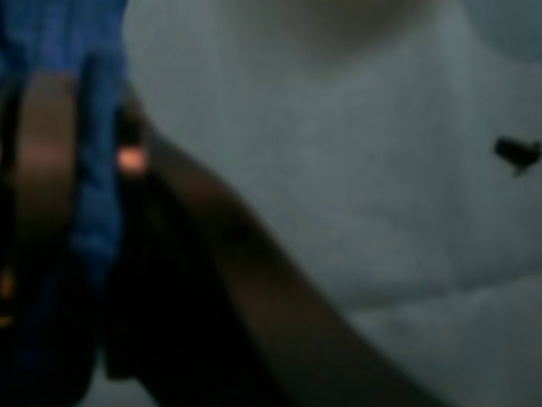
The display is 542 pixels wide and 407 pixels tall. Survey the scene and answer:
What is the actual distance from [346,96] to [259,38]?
36mm

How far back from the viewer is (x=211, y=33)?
24.0 centimetres

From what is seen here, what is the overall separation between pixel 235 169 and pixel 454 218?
8.0 cm

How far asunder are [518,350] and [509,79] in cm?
9.5

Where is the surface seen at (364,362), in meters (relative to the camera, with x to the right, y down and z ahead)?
(0.008, 0.014, 0.070)

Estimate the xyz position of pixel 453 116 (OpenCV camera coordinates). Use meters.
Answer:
(0.061, -0.031, 0.271)

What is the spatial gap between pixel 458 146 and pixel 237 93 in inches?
3.20

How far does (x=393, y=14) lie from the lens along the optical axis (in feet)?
0.870

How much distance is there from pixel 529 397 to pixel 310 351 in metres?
0.228

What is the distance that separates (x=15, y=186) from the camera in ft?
0.292

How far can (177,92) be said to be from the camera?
0.235 metres

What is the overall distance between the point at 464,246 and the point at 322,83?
0.247 feet

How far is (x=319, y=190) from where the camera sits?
252 mm

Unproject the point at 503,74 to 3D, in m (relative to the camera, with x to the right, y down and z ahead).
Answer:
(0.079, -0.047, 0.279)

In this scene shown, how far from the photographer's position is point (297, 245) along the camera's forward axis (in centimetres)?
24.8

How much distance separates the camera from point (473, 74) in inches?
10.83

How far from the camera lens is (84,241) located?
93 millimetres

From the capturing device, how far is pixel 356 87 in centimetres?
25.9
